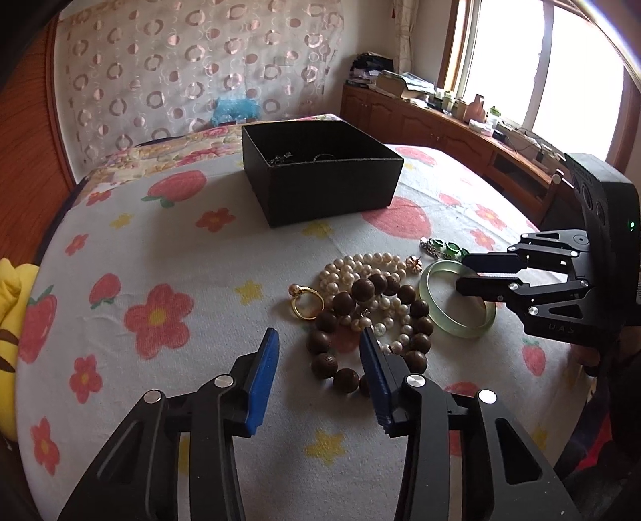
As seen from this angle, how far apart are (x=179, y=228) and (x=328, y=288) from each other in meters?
0.15

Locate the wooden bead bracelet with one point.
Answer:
(348, 308)

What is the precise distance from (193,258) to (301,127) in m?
0.20

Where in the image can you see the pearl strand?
[360,266]

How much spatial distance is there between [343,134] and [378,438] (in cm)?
30.6

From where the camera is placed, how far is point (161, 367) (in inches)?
4.55

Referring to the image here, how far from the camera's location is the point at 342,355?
0.14 m

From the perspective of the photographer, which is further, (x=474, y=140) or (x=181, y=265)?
(x=474, y=140)

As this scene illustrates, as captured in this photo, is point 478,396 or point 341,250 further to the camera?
point 341,250

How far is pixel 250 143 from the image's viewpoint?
20.3 centimetres

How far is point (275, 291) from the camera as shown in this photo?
0.16 m

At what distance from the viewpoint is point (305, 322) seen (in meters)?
0.15

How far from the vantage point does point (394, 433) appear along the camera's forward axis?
0.06 meters

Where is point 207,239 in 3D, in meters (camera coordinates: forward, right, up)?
(0.188, -0.093, 0.027)

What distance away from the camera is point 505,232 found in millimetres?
257

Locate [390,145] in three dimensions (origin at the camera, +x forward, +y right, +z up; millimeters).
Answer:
(392, 126, 229)

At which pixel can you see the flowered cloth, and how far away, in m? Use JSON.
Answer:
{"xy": [168, 256], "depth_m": 0.171}

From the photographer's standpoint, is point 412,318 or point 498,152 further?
point 498,152

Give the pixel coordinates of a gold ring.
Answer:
[307, 307]

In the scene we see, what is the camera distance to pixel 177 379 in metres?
0.11

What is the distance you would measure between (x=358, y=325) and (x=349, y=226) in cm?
10.3
